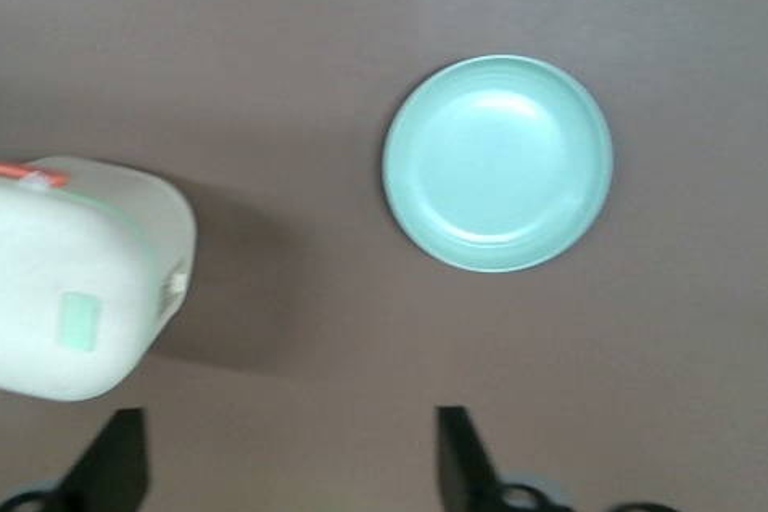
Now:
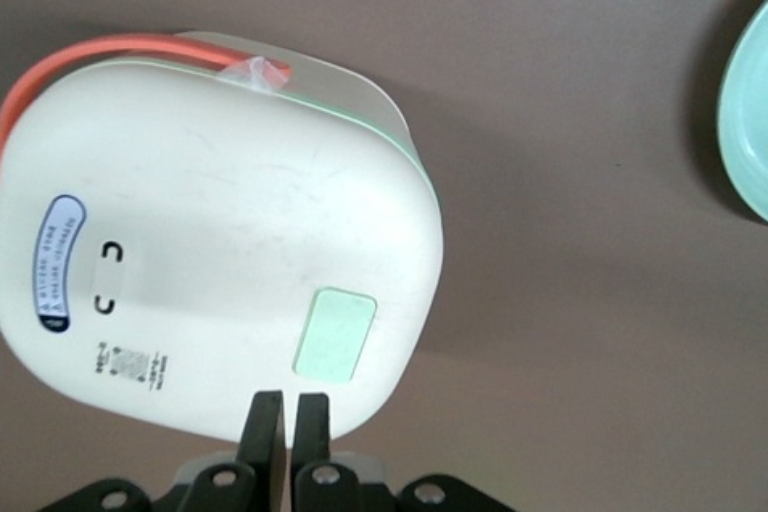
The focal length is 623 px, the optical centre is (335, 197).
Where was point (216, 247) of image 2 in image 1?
[10, 272]
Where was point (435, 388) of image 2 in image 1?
[252, 401]
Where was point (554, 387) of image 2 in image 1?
[338, 397]
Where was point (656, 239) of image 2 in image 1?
[384, 279]
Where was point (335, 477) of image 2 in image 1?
on the gripper
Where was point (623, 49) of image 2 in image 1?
[331, 150]
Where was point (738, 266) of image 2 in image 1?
[448, 296]
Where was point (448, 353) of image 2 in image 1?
[256, 372]
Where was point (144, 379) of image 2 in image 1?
out of view
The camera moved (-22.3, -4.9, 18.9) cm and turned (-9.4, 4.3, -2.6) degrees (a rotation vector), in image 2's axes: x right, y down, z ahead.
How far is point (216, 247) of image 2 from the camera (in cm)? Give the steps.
Same point in image 1: (10, 272)
Lens distortion: small
Corrected for the turn = (10, 272) rotated by (9.4, -4.3, 2.6) degrees = (-51, 154)
Disparity in x = -51 - 216 = -267 px
Pixels from centre = -51 - 335 = -386 px
Depth = (focal length × move right - pixels from centre × move ahead) / disparity = (623 × (-22.3) - (-386) × 18.9) / (-267) = (-13892.9 - (-7295.4)) / (-267) = -6597.5 / (-267) = 24.7 cm
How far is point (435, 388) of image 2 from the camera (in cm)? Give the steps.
Same point in image 1: (252, 401)
Lens distortion: small
Corrected for the turn = (252, 401) rotated by (9.4, -4.3, 2.6) degrees = (201, 290)
Disparity in x = 201 - 435 = -234 px
Pixels from centre = 201 - 335 = -134 px
Depth = (focal length × move right - pixels from centre × move ahead) / disparity = (623 × (-22.3) - (-134) × 18.9) / (-234) = (-13892.9 - (-2532.6)) / (-234) = -11360.3 / (-234) = 48.5 cm
